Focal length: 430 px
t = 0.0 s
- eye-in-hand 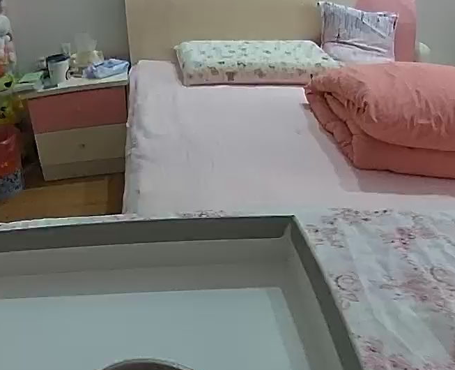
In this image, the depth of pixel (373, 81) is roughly 3.6 ft.
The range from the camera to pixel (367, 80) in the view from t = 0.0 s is 3.6 ft.
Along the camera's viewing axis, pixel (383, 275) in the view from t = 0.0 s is 0.9 ft out.
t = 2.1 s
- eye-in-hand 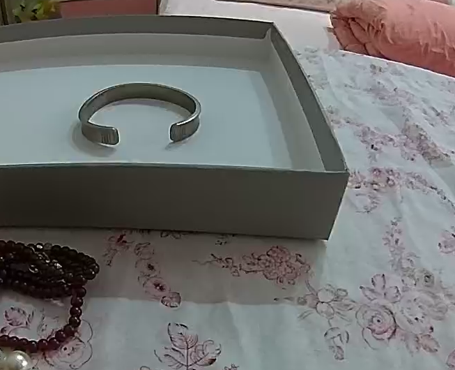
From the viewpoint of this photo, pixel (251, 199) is 0.5 ft away.
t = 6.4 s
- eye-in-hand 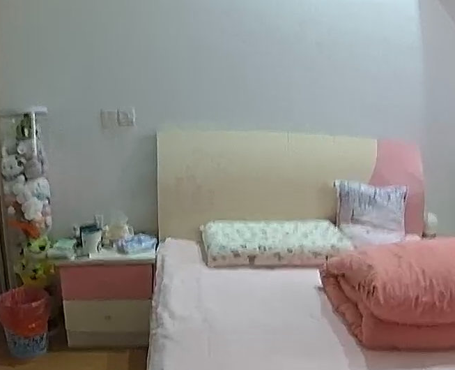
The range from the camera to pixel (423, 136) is 7.8 ft.
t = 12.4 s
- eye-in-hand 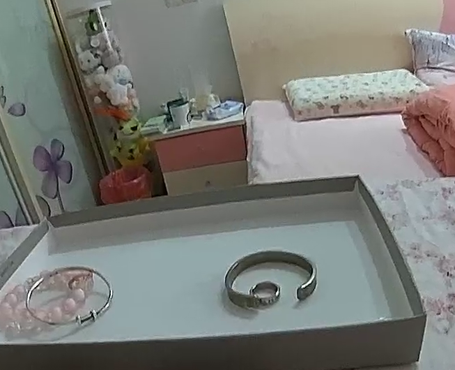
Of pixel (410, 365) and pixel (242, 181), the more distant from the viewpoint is pixel (242, 181).
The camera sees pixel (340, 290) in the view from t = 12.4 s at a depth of 0.9 ft.
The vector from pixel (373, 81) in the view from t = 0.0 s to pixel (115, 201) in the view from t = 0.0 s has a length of 3.7 ft.
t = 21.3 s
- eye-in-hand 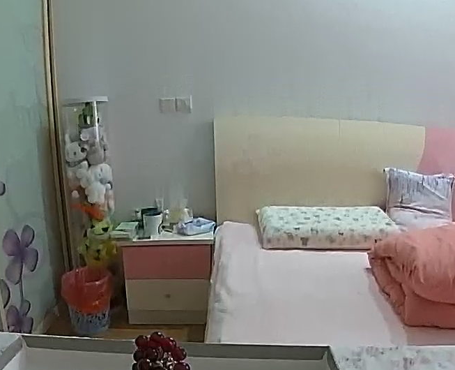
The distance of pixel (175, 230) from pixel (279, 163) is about 2.1 ft.
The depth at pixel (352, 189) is 7.4 ft.
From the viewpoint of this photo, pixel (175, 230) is 7.0 ft away.
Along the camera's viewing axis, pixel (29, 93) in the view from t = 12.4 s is 5.9 ft out.
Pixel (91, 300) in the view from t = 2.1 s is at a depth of 0.5 ft.
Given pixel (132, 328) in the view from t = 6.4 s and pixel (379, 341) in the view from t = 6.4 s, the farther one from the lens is pixel (132, 328) in the view from t = 6.4 s.
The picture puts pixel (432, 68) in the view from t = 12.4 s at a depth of 6.4 ft.
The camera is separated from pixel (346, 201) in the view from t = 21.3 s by 7.4 ft.
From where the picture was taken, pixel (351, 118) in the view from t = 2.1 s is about 0.9 ft away.
